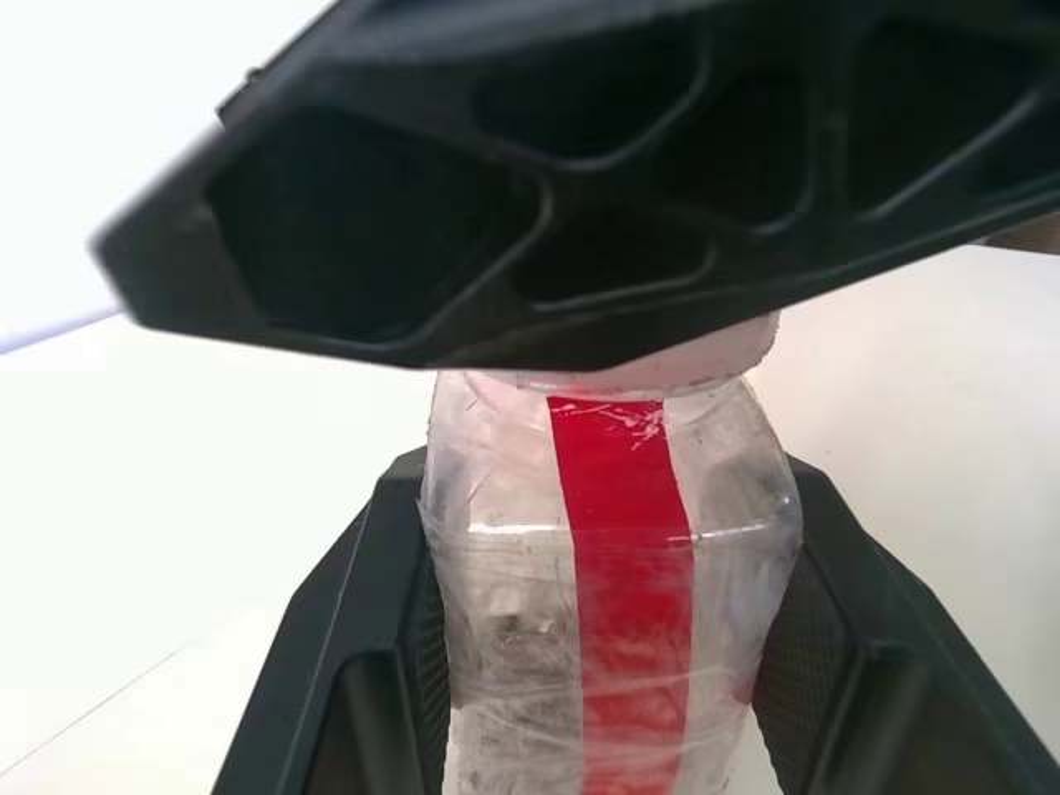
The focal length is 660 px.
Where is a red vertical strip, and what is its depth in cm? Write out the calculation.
Pixel: (626, 517)
Edges: (578, 598), (690, 589)
Apparent span = sqrt((690 - 578)**2 + (598 - 589)**2) = 112 px
Real span ~ 1.1 cm
Distance = focal length * real span / apparent span = 660 * 1.1 / 112 = 6.5 cm
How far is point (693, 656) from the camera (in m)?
0.066
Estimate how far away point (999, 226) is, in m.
0.061
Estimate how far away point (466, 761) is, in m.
0.075
